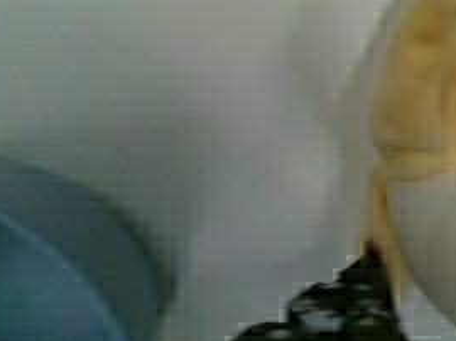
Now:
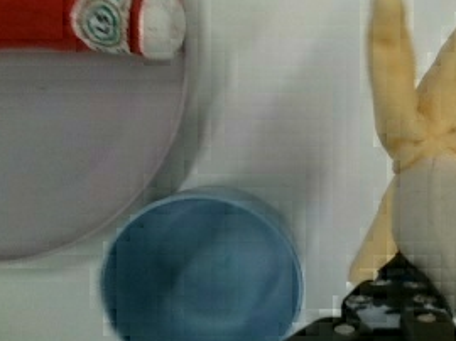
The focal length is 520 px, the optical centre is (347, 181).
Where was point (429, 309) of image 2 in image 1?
on the gripper
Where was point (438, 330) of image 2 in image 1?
on the gripper
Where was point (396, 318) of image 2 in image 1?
on the gripper
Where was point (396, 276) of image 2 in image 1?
on the gripper
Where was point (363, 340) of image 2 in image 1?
on the gripper
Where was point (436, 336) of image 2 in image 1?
on the gripper
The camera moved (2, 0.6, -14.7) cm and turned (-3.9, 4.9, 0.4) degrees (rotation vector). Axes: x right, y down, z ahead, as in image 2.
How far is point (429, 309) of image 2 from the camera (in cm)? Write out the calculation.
In image 1: it moves with the camera, so can't triangulate
Depth by eye ≈ 11.8 cm
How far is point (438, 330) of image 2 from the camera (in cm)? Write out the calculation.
In image 1: it moves with the camera, so can't triangulate
Depth by eye ≈ 10.6 cm
